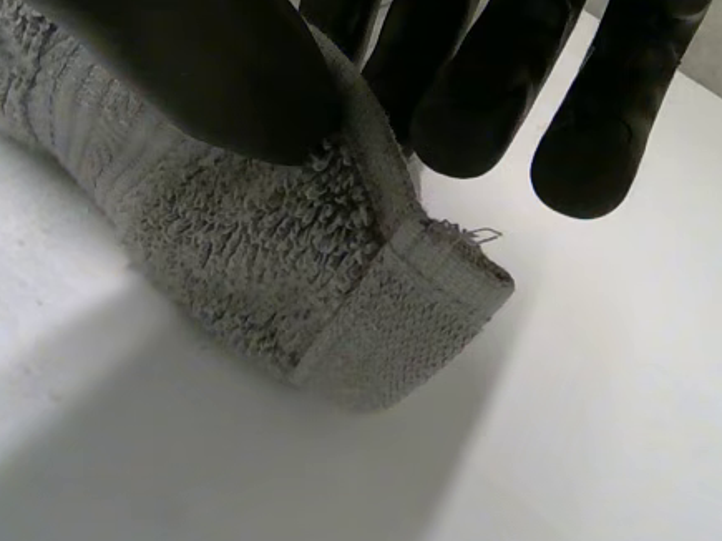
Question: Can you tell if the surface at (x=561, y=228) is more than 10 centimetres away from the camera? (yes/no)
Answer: Yes

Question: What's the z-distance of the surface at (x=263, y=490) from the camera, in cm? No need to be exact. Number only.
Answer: 14

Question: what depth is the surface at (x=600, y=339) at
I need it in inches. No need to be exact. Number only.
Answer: 9

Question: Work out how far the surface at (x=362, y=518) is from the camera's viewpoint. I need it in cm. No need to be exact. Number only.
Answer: 14

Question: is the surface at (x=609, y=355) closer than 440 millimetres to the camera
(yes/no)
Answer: Yes

